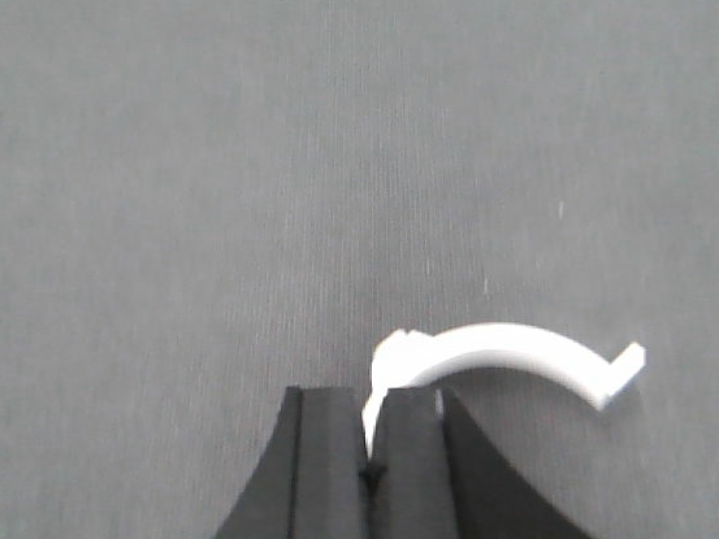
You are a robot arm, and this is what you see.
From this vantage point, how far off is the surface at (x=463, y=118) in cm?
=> Approx. 34.6 cm
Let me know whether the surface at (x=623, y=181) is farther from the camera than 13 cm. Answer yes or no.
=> Yes
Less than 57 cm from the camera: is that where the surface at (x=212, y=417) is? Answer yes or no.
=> Yes
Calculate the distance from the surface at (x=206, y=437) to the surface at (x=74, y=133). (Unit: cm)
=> Approx. 20.0 cm
